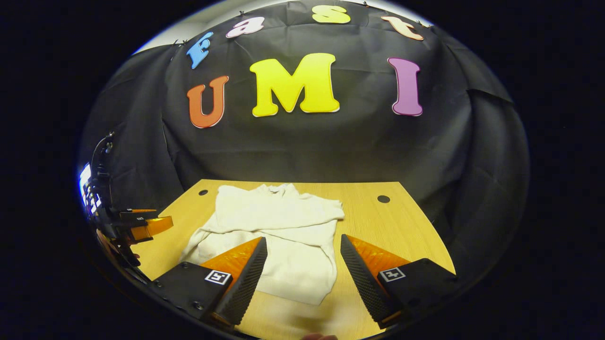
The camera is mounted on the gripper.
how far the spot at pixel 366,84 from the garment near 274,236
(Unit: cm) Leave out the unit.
67.8
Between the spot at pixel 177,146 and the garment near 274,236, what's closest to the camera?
garment near 274,236
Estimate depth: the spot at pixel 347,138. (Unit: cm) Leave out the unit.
57.8
